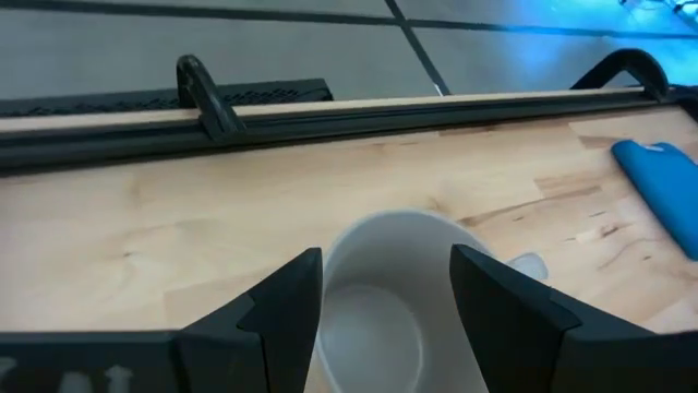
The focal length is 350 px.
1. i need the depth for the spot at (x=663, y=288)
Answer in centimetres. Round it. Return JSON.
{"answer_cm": 34}
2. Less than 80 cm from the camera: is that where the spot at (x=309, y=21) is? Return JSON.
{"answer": false}
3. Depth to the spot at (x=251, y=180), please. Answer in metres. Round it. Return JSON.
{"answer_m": 0.26}
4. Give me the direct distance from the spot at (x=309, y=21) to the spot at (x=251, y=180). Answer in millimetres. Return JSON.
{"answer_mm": 1687}
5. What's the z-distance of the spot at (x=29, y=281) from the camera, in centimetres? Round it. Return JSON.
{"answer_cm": 19}
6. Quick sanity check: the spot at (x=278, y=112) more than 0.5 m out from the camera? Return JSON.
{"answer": false}
